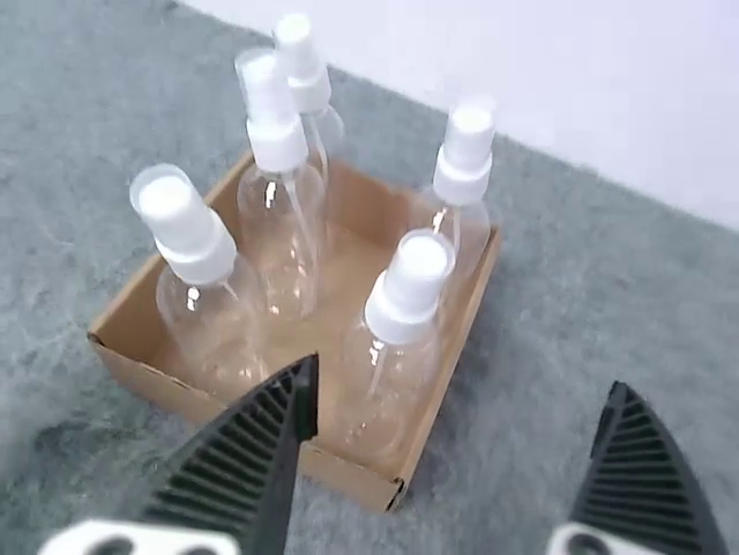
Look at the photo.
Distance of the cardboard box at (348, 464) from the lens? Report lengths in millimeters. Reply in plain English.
Looking through the camera, the cardboard box at (348, 464) is about 217mm away.
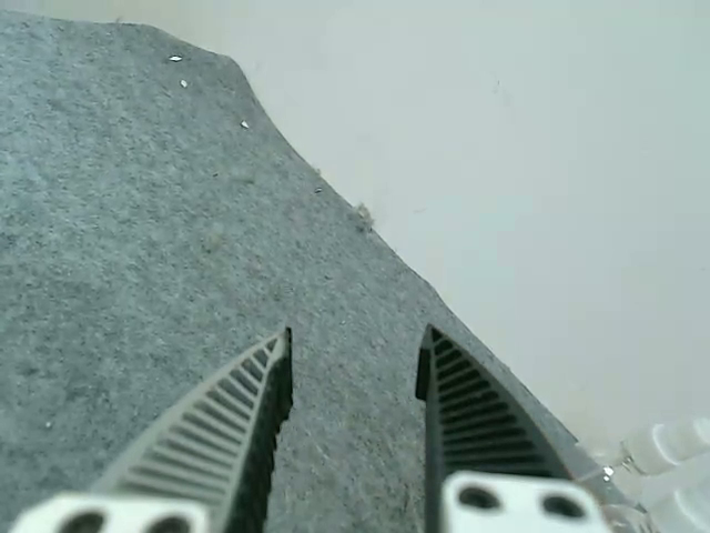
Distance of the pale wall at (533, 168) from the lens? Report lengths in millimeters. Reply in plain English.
Looking through the camera, the pale wall at (533, 168) is about 448mm away.
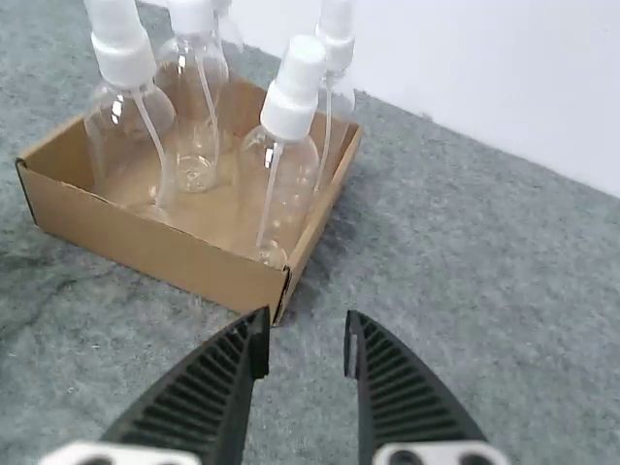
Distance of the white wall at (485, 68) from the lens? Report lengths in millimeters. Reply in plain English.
Looking through the camera, the white wall at (485, 68) is about 395mm away.
